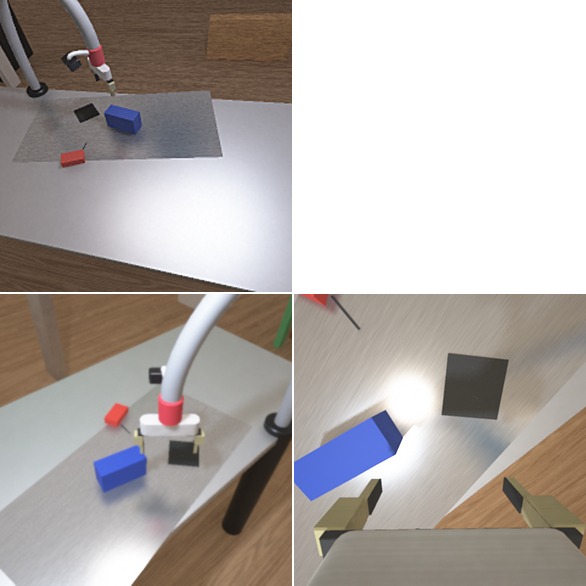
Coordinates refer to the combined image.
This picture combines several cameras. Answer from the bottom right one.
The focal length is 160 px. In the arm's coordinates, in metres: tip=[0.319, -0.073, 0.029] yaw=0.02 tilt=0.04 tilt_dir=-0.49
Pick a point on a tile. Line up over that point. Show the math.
Tile: pixel (473, 386)
Going straight down, the gripper lands at: (435, 445)
Error right in the image: about 0.052 m
Error up in the image: about 0.084 m
Image right, in the arm's axes = (cos(yaw), sin(yaw)) = (cos(0.02), sin(0.02)) = (1.000, 0.020)
Image up, in the arm's axes = (-sin(yaw), cos(yaw)) = (-0.020, 1.000)
Move = error right * image right + error up * image up = 0.052 * (1.000, 0.020) + 0.084 * (-0.020, 1.000) = (0.050, 0.085) m
Target = tip + move = (0.319, -0.073) + (0.050, 0.085) = (0.369, 0.012) m
Length of the move = sqrt(0.050^2 + 0.085^2) = 0.099 m
Lined up to begin with (within 0.02 m)? 0.099 >= 0.02, so no
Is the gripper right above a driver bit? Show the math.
Driver bit: pixel (345, 312)
Going straight down, the gripper lands at: (435, 445)
Error right in the image: about -0.108 m
Error up in the image: about 0.169 m
Image right, in the arm's axes = (cos(yaw), sin(yaw)) = (cos(0.02), sin(0.02)) = (1.000, 0.020)
Image up, in the arm's axes = (-sin(yaw), cos(yaw)) = (-0.020, 1.000)
Move = error right * image right + error up * image up = -0.108 * (1.000, 0.020) + 0.169 * (-0.020, 1.000) = (-0.111, 0.167) m
Target = tip + move = (0.319, -0.073) + (-0.111, 0.167) = (0.208, 0.094) m
Length of the move = sqrt((-0.111)^2 + 0.167^2) = 0.201 m
Lined up (within 0.02 m)? 0.201 >= 0.02, so no
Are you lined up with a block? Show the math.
Block: pixel (346, 456)
Going straight down, the gripper lands at: (435, 445)
Error right in the image: about -0.101 m
Error up in the image: about 0.012 m (as if seen from straight overhead; perspective puts the point's pixel below the landing spot)
Image right, in the arm's axes = (cos(yaw), sin(yaw)) = (cos(0.02), sin(0.02)) = (1.000, 0.020)
Image up, in the arm's axes = (-sin(yaw), cos(yaw)) = (-0.020, 1.000)
Move = error right * image right + error up * image up = -0.101 * (1.000, 0.020) + 0.012 * (-0.020, 1.000) = (-0.101, 0.010) m
Target = tip + move = (0.319, -0.073) + (-0.101, 0.010) = (0.218, -0.063) m
Length of the move = sqrt((-0.101)^2 + 0.010^2) = 0.101 m
Lined up (within 0.02 m)? 0.101 >= 0.02, so no
